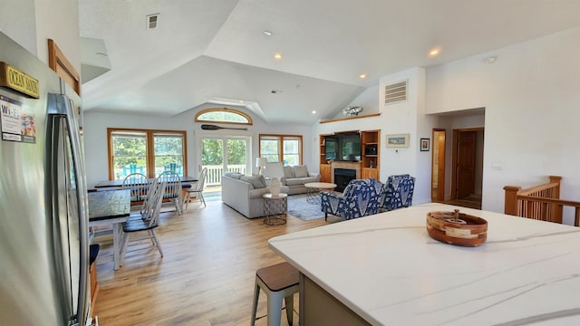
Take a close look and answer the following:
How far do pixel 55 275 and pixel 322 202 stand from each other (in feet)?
14.1

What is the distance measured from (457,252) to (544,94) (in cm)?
491

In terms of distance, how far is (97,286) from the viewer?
2.57 meters

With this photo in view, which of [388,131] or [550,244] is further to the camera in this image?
[388,131]

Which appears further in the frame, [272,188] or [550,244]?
[272,188]

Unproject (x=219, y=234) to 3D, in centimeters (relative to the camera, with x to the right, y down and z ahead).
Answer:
(-121, 122, 422)

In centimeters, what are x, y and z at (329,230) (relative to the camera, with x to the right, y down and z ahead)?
(25, 43, 157)

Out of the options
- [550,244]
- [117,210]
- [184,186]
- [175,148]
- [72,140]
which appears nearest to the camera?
[72,140]

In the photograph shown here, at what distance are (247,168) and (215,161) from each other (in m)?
1.20

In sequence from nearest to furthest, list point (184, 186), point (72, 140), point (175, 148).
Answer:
point (72, 140) < point (184, 186) < point (175, 148)

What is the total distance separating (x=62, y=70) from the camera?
5.19ft

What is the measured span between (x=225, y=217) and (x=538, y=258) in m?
4.86

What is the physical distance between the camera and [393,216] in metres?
1.88

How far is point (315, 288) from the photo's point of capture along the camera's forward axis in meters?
1.15

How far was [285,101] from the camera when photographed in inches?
308

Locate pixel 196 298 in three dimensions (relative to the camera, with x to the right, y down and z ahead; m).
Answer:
(-0.93, 1.34, 2.42)

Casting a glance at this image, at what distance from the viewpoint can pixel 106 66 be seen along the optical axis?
3.19 meters

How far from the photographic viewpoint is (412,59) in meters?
5.32

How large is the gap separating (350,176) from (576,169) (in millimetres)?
4783

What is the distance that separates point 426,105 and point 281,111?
4.34 metres

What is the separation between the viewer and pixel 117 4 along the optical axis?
84.8 inches

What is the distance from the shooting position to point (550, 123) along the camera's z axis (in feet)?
13.7

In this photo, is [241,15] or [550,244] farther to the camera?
[241,15]
